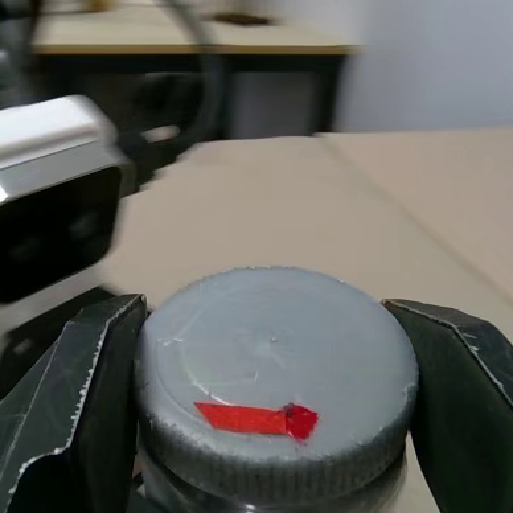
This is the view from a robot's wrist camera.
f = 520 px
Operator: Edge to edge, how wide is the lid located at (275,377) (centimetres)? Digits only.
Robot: 4.3
